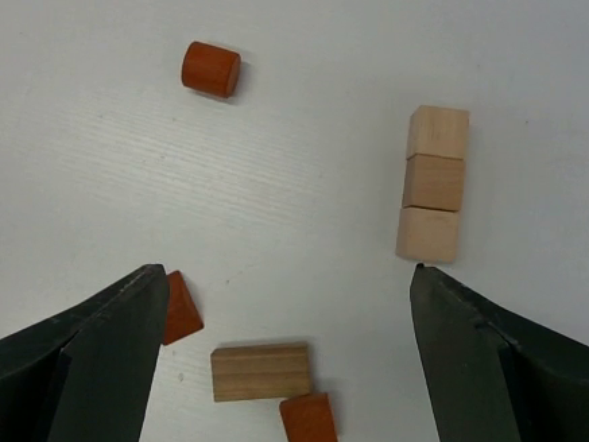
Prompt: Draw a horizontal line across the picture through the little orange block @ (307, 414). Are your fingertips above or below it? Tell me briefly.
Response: In the picture, the fingertips are above the little orange block @ (307, 414).

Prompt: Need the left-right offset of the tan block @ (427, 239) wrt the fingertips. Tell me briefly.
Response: Maybe 8.1 centimetres right.

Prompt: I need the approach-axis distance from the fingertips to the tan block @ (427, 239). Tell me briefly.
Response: Approx. 10.3 centimetres.

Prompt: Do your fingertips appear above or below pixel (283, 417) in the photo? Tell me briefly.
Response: The fingertips appear above pixel (283, 417) in the photo.

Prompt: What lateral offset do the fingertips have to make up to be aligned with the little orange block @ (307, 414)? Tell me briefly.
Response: Close to 1.3 centimetres right.

